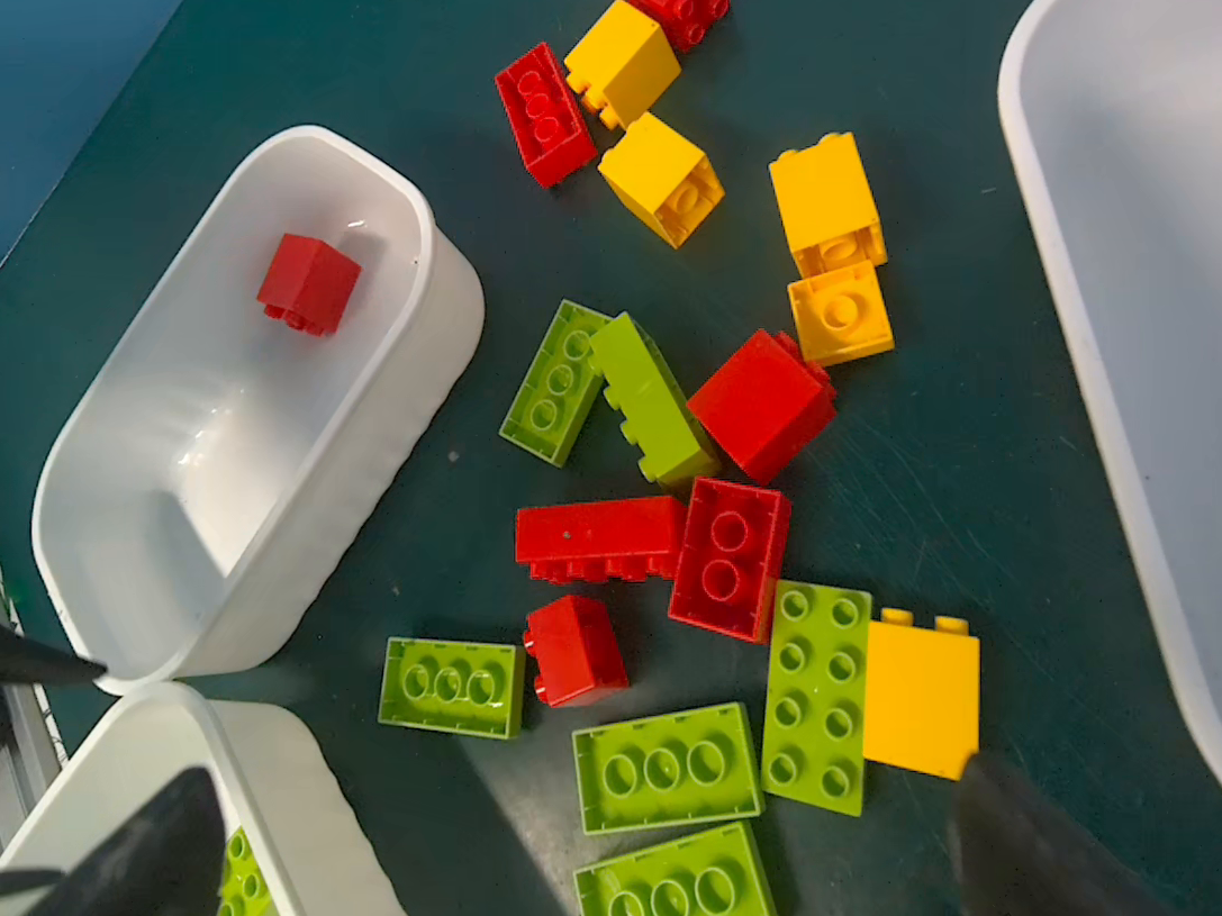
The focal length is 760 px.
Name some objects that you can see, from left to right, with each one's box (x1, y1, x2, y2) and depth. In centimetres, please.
white plastic container: [33, 127, 483, 693], 42.7 cm
red toy block: [257, 234, 361, 336], 39.4 cm
green toy block: [379, 637, 525, 740], 30.4 cm
red toy block: [496, 43, 597, 188], 36.3 cm
red toy block: [515, 496, 686, 584], 27.5 cm
red toy block: [524, 596, 628, 707], 27.0 cm
green toy block: [573, 702, 762, 835], 25.7 cm
green toy block: [592, 315, 719, 487], 27.8 cm
yellow toy block: [599, 112, 724, 248], 31.5 cm
red toy block: [669, 478, 791, 643], 26.5 cm
red toy block: [689, 330, 835, 484], 26.6 cm
green toy block: [762, 581, 873, 816], 24.4 cm
yellow toy block: [769, 133, 887, 278], 27.8 cm
yellow toy block: [788, 262, 894, 365], 28.4 cm
yellow toy block: [863, 608, 980, 780], 23.1 cm

